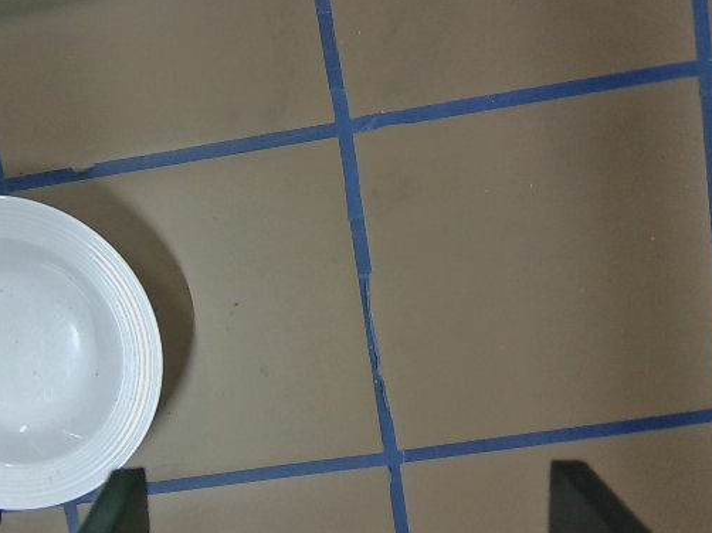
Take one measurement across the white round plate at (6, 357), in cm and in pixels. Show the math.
Actual size ≈ 22.3 cm
Edge pixels: (4, 197), (4, 508)
Apparent size = 508 − 197 = 311 px
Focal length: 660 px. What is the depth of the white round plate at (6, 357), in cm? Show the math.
Depth = focal length × actual size ÷ apparent size = 660 × 22.3 ÷ 311 = 47.3 cm
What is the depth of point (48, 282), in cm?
46.2
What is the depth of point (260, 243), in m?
0.46
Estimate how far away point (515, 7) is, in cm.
43.0
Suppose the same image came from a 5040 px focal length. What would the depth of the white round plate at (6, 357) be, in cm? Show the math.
Depth = focal length × actual size ÷ apparent size = 5040 × 22.3 ÷ 311 = 361.4 cm
